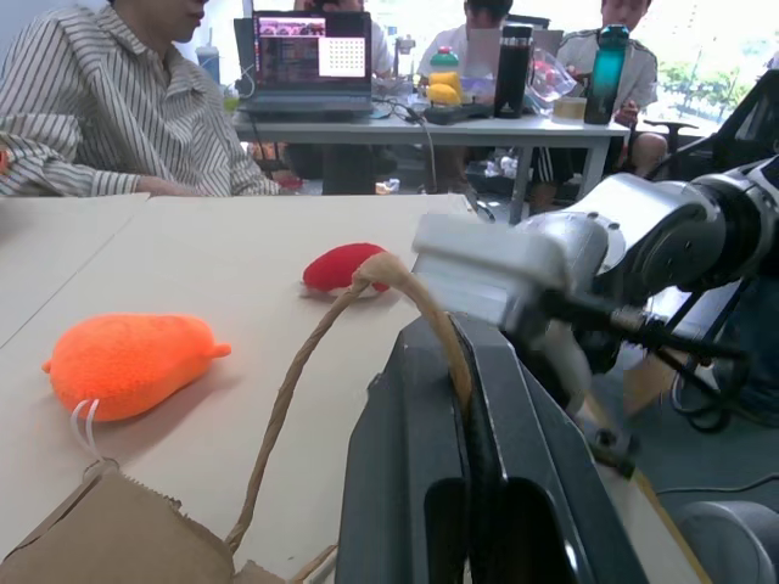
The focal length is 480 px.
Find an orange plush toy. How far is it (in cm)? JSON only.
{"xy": [117, 364], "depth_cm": 28.5}
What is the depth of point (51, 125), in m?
0.81
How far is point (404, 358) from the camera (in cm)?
7.4
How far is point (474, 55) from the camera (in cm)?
128.3
